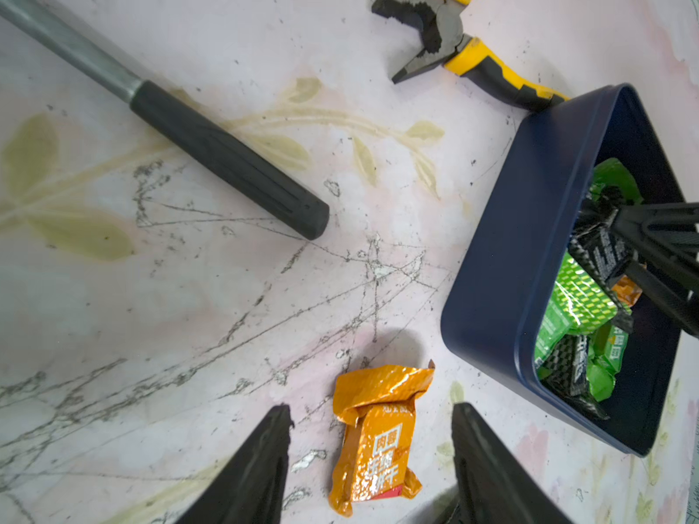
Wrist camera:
Would pushing the black-gripped handle toward the orange packet seen at column 375, row 395 send it rightward in this image?
Yes.
Which side of the orange packet seen at column 375, row 395, right or left from the camera's view, is nearer to the black-gripped handle for a hand to reach in?
Left.
To get rid of the part of the navy storage box seen at column 597, row 128 with a single half-width crop, which side should I cut away, right or left?
Right.
